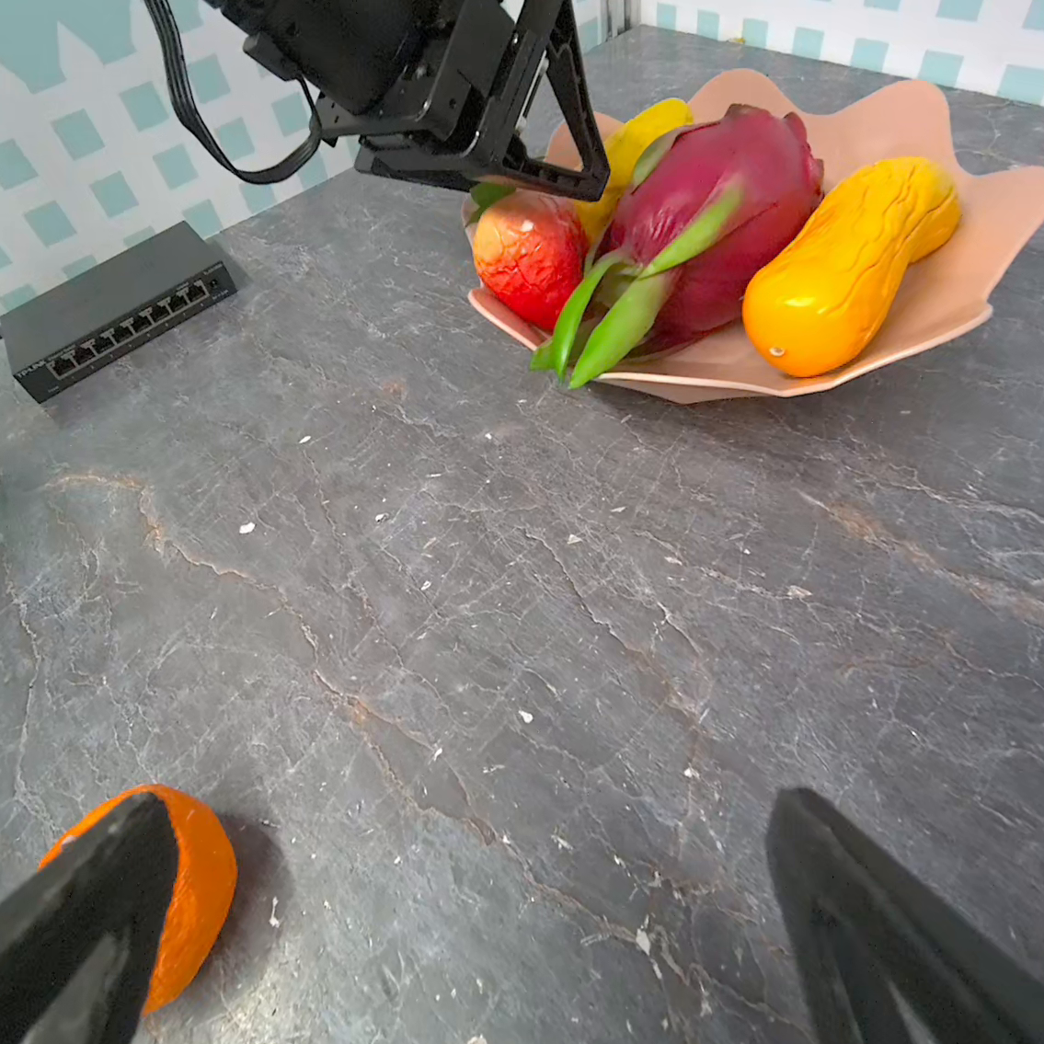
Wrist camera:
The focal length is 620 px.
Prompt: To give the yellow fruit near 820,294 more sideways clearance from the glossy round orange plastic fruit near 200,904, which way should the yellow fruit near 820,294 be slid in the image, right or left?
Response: Right

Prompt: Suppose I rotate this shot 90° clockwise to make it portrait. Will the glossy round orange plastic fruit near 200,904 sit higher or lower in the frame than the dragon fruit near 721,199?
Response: Higher

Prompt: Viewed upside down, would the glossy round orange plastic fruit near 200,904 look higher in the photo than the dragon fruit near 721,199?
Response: Yes

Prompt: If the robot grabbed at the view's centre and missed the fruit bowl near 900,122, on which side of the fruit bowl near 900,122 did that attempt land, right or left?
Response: Left

